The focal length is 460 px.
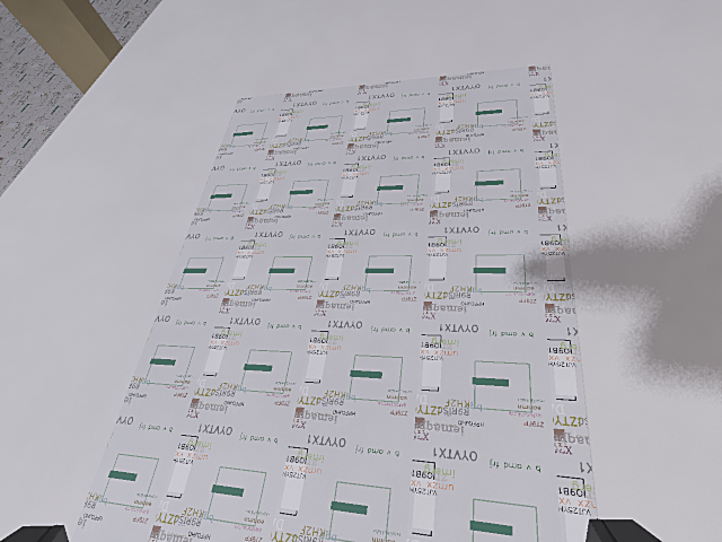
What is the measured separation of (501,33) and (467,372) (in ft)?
0.756

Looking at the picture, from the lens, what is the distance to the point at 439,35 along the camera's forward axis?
314 mm

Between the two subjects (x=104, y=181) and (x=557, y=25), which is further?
(x=104, y=181)

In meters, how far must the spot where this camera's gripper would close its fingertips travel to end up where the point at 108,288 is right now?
0.233

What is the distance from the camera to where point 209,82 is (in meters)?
0.350

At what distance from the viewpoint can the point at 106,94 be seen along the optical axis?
37.6 cm

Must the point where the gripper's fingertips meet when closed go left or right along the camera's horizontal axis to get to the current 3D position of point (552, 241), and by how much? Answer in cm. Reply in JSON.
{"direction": "right", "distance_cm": 9.7}

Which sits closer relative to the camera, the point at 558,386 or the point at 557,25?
the point at 558,386

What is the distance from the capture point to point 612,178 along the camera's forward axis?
22.6cm

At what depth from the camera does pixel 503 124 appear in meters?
0.259

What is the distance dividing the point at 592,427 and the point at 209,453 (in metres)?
0.159

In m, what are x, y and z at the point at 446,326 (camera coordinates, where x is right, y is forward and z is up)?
(0.039, 0.206, -0.025)

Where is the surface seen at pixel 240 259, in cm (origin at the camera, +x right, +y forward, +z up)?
(-6.7, 25.4, 0.7)

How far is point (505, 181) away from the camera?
23.9 cm

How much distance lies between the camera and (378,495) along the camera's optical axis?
7.01 inches

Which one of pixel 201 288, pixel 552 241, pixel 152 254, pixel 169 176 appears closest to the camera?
pixel 552 241

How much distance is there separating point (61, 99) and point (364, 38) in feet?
7.481

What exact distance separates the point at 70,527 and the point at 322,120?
0.831 feet

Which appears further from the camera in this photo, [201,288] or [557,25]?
[557,25]

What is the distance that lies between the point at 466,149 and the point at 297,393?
0.524 ft

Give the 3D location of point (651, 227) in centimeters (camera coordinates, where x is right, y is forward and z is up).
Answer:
(13.2, 20.8, 2.0)

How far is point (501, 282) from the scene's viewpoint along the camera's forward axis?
0.211 metres

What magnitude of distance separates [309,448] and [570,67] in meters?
0.256

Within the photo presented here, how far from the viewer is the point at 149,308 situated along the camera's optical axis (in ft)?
0.826

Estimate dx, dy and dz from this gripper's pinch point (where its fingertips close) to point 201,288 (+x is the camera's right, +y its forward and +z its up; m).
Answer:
(-0.081, 0.166, 0.039)

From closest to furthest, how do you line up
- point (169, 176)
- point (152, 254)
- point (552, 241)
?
point (552, 241) → point (152, 254) → point (169, 176)
